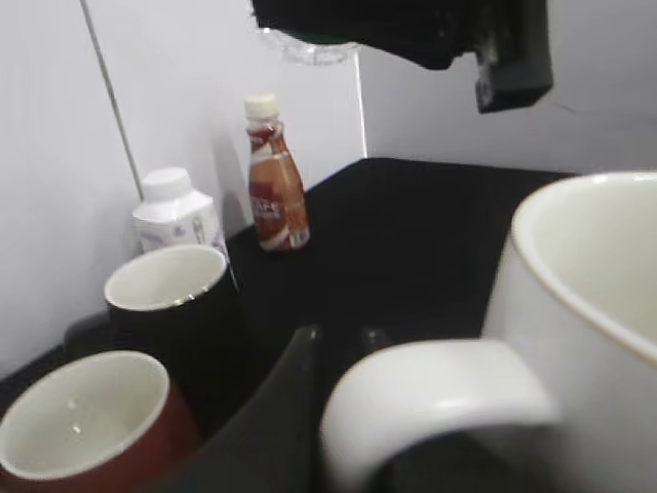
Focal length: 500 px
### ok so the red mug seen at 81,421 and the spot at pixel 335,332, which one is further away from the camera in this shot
the spot at pixel 335,332

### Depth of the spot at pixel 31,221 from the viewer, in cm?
approx. 39 cm

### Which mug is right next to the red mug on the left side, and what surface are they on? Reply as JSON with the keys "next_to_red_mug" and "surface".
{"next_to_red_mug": "black mug", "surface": "black tabletop"}

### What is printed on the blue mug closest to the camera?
The closest mug is white, not blue.

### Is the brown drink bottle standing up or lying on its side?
The brown bottle is standing upright.

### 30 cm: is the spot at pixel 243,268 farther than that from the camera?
yes

